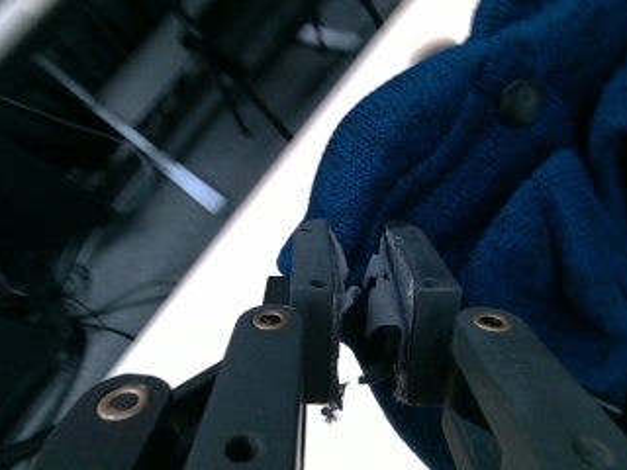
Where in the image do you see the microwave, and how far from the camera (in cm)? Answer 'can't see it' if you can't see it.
can't see it
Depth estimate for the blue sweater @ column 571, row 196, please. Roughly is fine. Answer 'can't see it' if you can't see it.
10 centimetres
